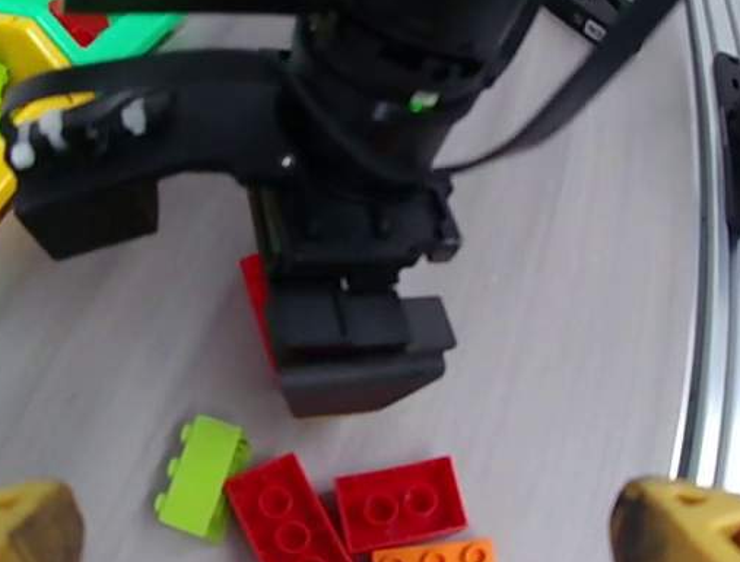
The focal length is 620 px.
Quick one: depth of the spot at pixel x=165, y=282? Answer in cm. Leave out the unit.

30.1

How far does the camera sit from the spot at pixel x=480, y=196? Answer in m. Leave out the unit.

0.338

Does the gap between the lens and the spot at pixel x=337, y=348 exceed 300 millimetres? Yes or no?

No

